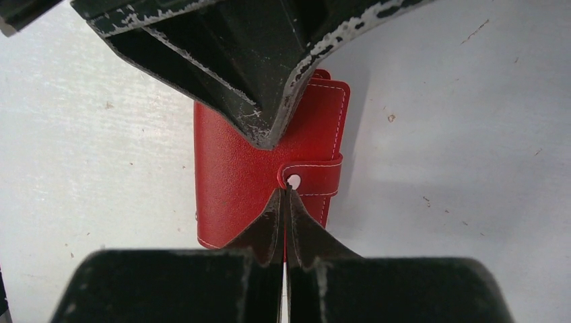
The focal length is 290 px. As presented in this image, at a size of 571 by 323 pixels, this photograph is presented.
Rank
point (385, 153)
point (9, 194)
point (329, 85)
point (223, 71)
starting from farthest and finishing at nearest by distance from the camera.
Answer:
1. point (9, 194)
2. point (385, 153)
3. point (329, 85)
4. point (223, 71)

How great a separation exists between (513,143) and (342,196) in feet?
0.33

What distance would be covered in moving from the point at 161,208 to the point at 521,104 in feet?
0.72

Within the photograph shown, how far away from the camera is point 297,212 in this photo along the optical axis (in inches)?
4.18

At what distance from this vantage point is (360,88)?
6.17 inches

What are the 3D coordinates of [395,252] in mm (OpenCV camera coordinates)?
(71, 60, 191)

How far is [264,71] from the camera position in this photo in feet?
0.29

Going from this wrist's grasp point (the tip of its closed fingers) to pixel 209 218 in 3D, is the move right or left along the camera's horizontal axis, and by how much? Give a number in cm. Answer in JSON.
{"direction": "left", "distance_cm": 4.2}

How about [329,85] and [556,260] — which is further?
[556,260]

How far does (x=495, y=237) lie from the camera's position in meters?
0.18

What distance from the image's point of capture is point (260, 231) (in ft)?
0.29

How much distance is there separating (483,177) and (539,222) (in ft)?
0.17

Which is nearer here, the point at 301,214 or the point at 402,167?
the point at 301,214

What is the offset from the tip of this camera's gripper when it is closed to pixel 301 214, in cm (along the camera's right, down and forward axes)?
(0.7, 0.2, -4.4)

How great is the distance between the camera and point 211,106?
116 mm

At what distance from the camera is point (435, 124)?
161 millimetres

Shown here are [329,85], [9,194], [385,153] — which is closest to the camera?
[329,85]

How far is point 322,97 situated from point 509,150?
0.12 m

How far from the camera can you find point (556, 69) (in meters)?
0.15

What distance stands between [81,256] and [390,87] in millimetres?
235

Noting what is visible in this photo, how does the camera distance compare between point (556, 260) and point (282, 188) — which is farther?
point (556, 260)

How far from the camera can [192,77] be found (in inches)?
4.18

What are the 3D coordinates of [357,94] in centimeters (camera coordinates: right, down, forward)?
(3.8, -3.7, 15.8)

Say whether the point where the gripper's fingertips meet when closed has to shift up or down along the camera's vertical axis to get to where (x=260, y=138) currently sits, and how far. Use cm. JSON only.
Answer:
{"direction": "up", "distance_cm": 2.7}

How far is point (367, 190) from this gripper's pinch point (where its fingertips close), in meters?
0.06

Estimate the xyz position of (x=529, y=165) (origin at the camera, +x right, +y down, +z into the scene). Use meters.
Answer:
(0.140, 0.002, 0.167)
